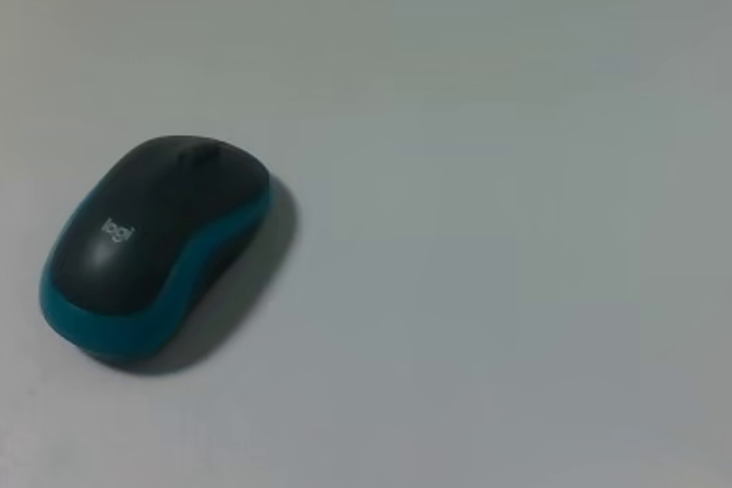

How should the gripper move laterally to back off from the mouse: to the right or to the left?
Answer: right
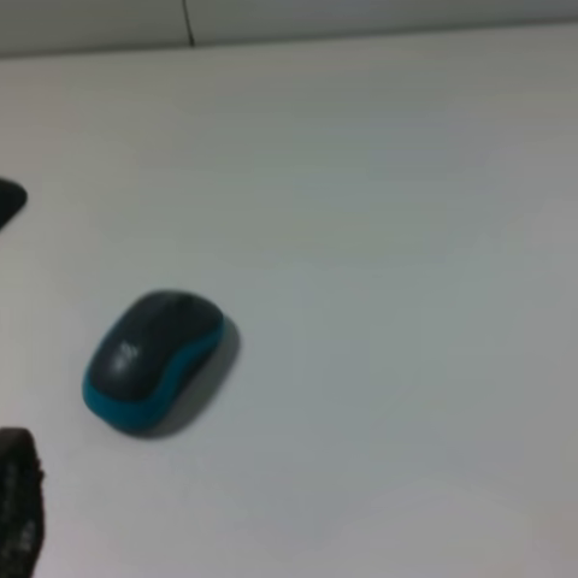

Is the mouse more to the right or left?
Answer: left
